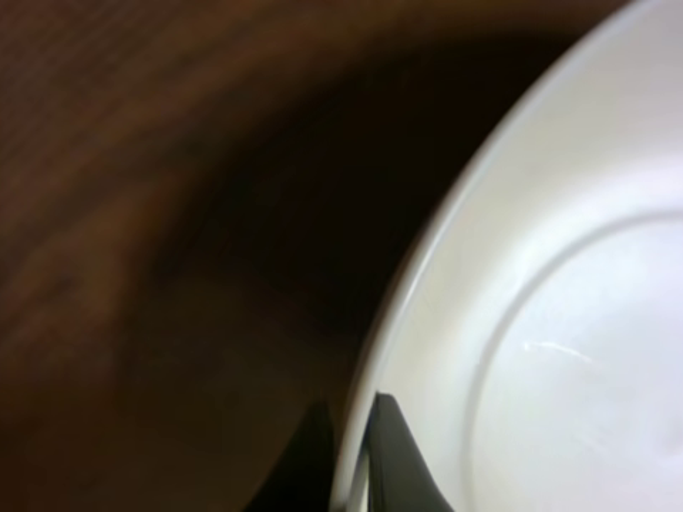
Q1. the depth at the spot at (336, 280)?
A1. 111 millimetres

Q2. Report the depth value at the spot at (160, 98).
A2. 103 millimetres

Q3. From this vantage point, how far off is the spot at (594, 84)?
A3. 113 millimetres

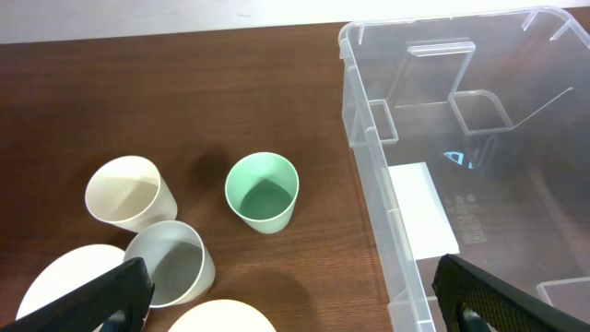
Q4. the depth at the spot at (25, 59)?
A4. 533 millimetres

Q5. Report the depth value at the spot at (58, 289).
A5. 318 millimetres

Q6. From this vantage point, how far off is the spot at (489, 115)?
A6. 454 millimetres

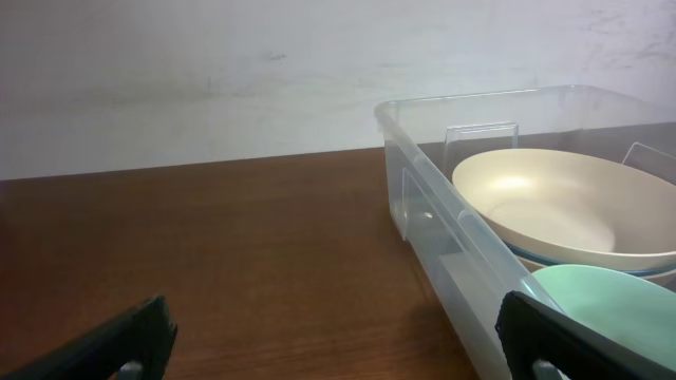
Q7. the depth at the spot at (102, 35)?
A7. 522 millimetres

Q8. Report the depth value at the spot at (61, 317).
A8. 326 millimetres

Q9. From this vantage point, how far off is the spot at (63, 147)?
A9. 592 millimetres

